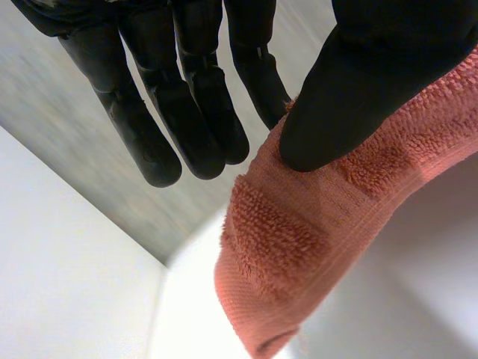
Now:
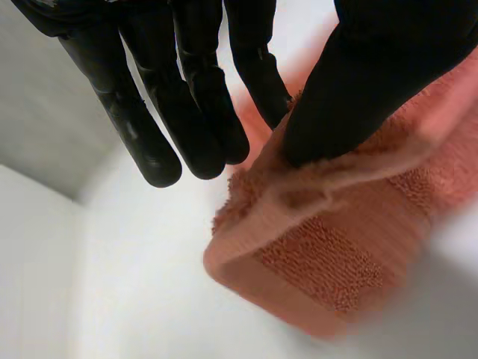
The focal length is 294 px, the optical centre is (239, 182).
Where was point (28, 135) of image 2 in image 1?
[138, 200]
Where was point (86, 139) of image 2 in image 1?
[186, 209]
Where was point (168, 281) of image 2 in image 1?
out of view
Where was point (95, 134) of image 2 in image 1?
[195, 205]
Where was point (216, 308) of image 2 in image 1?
out of view
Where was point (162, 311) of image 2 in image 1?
out of view
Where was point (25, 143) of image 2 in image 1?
[134, 207]
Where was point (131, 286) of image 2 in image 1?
out of view
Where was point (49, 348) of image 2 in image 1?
out of view
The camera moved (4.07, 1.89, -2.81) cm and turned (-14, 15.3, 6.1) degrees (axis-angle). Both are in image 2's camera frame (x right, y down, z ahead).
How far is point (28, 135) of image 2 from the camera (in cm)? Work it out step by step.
In image 1: (138, 200)
Lens distortion: small
With the camera's turn undone = (138, 200) rotated by (14, -15.3, -6.1) degrees = (36, 142)
Parallax in x = 36 - 28 = 8 px, too small to triangulate
Depth ≈ 56.9 cm
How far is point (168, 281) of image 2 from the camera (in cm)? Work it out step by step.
In image 1: out of view, so can't triangulate
Depth ≈ 28.6 cm
